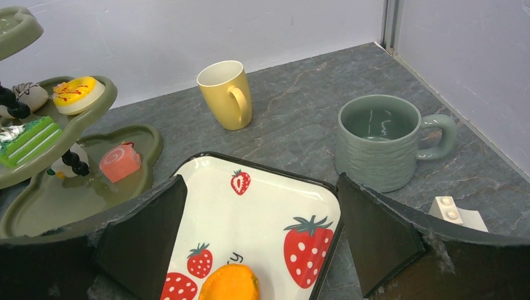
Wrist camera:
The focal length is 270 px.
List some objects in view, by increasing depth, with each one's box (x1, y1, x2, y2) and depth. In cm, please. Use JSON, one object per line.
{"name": "orange round pastry", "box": [199, 264, 259, 300], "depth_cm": 27.4}
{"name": "green cake slice", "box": [0, 116, 62, 168], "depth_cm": 30.7}
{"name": "strawberry print plate", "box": [161, 152, 342, 300], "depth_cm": 32.8}
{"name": "green tiered tray", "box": [0, 76, 118, 189], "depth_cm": 34.0}
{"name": "green ceramic mug", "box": [335, 95, 457, 192], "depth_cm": 35.7}
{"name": "yellow round cake", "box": [53, 77, 104, 115], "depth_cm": 36.4}
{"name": "white donut", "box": [0, 82, 49, 119], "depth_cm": 38.1}
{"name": "yellow mug", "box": [196, 61, 252, 130], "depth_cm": 41.2}
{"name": "pink cake roll", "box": [99, 144, 141, 183], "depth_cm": 44.7}

